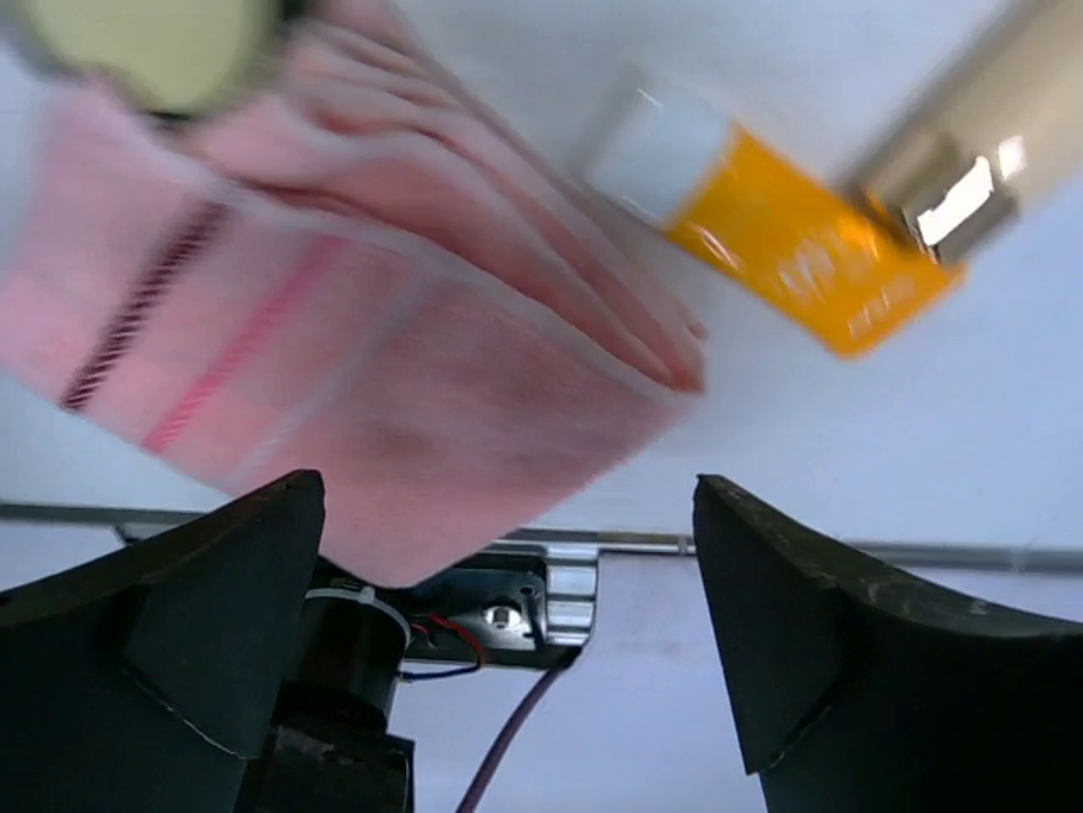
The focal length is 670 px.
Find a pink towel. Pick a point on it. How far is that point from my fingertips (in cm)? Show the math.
Where the fingertips would meet: pixel (504, 488), depth ≈ 14.9 cm
Pink towel: pixel (339, 373), depth ≈ 20.5 cm
Forward = object depth − fingertip depth = 20.5 − 14.9 = 5.6 cm
Right of the fingertips ≈ -5.3 cm
Down from the fingertips ≈ -2.9 cm
Straight-line distance = √(forward² + right² + down²) = √(5.6² + (-5.3)² + (-2.9)²) = 8.2 cm
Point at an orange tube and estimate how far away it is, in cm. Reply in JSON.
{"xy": [796, 254], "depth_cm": 19.2}
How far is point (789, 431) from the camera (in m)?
0.255
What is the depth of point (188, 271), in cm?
17.5
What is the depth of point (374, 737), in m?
0.274
